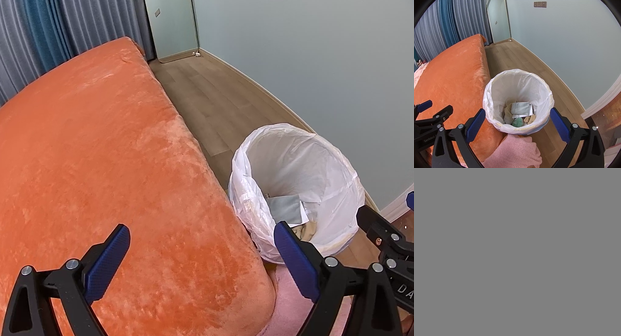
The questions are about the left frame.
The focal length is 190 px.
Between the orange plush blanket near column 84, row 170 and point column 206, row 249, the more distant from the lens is the orange plush blanket near column 84, row 170.
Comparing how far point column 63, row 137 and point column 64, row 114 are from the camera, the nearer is point column 63, row 137.
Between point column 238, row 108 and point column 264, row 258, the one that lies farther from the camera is point column 238, row 108.
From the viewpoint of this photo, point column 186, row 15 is 1520 mm away.
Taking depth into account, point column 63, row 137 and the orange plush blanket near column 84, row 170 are 190 mm apart.
